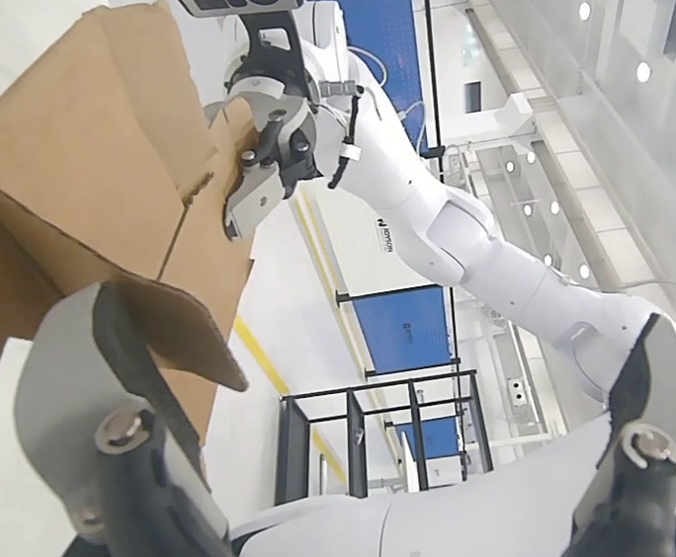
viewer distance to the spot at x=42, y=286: 14.1 cm
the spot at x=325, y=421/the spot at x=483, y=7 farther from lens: The spot at x=483, y=7
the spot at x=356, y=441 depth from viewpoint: 256.5 cm
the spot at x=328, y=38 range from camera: 38.8 cm
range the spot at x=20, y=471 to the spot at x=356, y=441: 238.5 cm
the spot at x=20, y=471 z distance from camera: 32.7 cm
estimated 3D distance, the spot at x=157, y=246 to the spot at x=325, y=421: 314.9 cm
